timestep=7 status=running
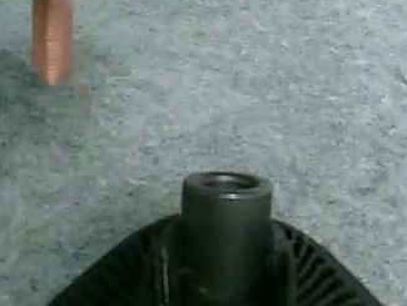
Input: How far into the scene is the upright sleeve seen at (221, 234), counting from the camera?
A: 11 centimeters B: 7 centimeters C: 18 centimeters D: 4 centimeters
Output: A
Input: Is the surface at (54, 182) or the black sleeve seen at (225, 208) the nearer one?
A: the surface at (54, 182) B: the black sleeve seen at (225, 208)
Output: B
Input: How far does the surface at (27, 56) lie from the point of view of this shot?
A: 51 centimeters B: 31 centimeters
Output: B
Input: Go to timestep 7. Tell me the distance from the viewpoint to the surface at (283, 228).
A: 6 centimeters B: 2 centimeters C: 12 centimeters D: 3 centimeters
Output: C
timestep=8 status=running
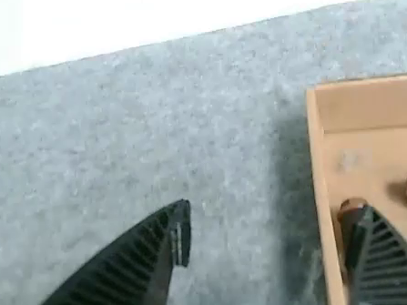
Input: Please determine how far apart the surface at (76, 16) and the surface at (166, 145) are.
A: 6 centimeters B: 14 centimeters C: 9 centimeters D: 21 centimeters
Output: D
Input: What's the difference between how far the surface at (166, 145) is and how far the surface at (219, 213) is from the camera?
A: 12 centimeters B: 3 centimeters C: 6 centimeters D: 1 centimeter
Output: C
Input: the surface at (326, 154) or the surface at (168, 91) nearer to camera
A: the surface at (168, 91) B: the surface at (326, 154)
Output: B
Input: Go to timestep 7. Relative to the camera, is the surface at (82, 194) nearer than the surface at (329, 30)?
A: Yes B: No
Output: A
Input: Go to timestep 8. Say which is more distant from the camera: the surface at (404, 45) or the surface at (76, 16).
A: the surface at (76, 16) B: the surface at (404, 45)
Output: A
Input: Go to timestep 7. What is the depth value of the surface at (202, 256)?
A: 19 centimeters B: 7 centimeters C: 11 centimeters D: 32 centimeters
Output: C
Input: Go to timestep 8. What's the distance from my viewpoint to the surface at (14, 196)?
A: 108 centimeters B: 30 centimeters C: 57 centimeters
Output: B
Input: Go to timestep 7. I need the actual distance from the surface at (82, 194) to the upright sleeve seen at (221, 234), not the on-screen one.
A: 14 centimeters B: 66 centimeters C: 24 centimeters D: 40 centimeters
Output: A
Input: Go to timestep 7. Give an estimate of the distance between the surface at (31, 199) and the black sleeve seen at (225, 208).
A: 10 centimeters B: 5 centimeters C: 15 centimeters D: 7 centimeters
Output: C
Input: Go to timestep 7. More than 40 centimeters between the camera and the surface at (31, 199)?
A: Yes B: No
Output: B
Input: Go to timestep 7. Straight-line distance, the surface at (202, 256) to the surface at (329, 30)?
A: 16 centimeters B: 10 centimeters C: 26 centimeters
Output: C
